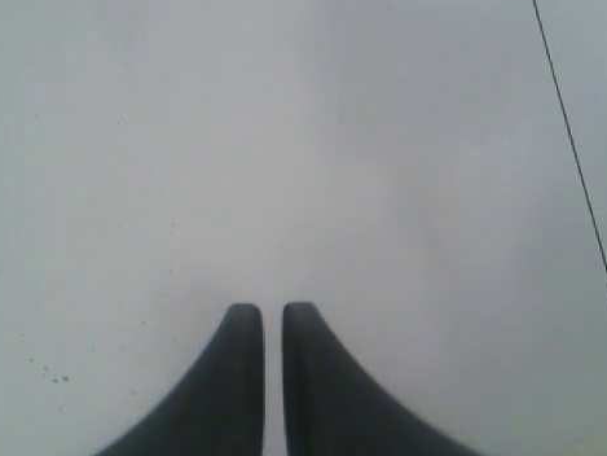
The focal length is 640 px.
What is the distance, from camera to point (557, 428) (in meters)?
0.903

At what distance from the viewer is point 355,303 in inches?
29.33

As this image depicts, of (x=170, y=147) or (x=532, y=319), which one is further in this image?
(x=532, y=319)

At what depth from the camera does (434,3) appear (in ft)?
2.662

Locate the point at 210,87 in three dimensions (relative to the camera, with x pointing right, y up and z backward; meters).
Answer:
(-0.100, 0.151, -0.674)

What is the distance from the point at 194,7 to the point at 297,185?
224mm

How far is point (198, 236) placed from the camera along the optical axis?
0.657 m

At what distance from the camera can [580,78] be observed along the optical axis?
0.915 meters

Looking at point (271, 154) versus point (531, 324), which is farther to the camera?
point (531, 324)

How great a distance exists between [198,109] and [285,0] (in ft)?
0.563

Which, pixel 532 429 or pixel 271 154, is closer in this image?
pixel 271 154

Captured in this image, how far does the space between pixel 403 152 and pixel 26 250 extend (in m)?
0.443

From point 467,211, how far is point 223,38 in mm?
376

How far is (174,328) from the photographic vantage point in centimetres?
64.1

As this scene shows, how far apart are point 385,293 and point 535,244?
0.799ft

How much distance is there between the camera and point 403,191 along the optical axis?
0.780m

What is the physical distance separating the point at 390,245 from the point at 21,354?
1.374ft

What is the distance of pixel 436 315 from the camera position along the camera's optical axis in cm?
80.2

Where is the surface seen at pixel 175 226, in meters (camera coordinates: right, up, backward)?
(-0.131, 0.002, -0.647)

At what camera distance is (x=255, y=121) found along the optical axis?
695 millimetres

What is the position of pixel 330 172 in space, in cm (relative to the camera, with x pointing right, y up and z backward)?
(3.1, 6.4, -73.4)
